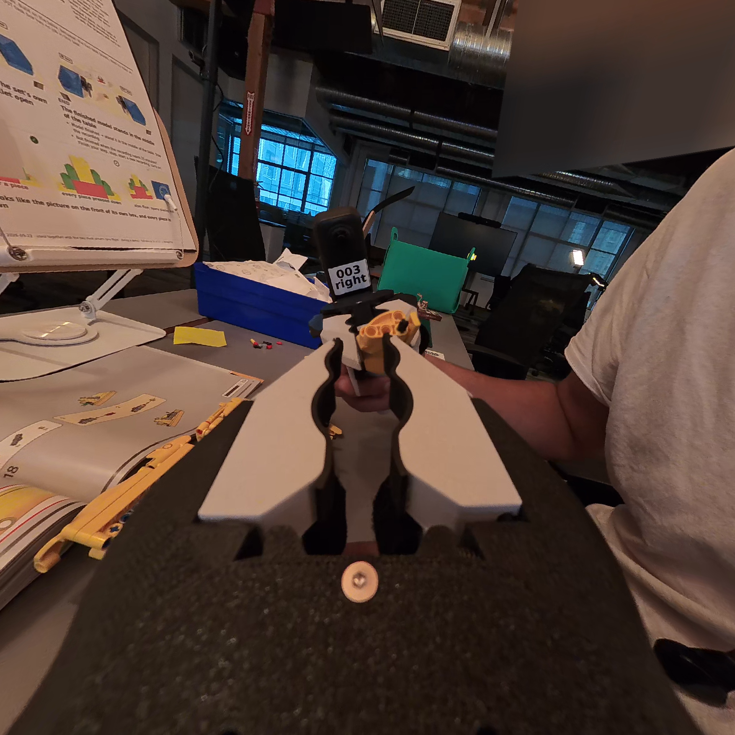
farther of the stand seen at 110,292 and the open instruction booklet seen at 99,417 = The stand.
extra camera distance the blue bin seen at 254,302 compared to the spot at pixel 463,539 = 54 centimetres.
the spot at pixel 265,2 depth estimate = 333 centimetres.
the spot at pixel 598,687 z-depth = 4 centimetres.
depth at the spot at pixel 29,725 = 4 centimetres.
